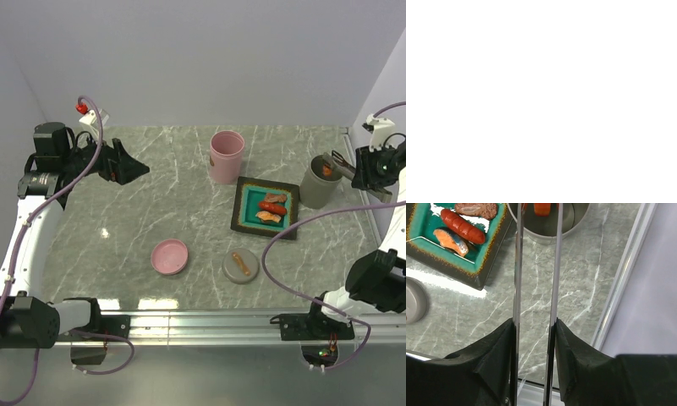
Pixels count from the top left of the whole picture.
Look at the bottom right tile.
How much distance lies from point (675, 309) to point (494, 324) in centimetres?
34.5

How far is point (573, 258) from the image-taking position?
37.9 centimetres

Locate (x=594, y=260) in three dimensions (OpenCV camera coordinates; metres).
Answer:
(0.110, -0.090, 0.379)

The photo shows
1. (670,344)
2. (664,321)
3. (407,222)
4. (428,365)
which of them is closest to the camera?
(428,365)

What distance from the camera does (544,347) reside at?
1.422 ft

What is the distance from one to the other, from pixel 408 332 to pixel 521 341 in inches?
10.62

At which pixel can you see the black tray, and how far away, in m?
(488, 233), 0.356 m

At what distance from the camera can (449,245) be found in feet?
1.137

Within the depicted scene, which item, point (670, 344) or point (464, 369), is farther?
point (670, 344)

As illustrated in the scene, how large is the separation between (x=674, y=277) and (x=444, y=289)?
19.06 inches

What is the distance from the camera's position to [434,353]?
1.459 feet

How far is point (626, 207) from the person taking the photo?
351mm

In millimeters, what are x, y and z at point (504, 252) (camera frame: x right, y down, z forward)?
(-76, -108, 379)

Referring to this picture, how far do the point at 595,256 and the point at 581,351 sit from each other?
0.332 meters

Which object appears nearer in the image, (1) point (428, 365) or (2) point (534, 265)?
(1) point (428, 365)

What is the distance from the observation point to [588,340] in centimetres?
42.6

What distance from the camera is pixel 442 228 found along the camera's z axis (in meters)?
0.342

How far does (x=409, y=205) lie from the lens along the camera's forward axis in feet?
1.123

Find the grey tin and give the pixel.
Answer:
(577, 209)
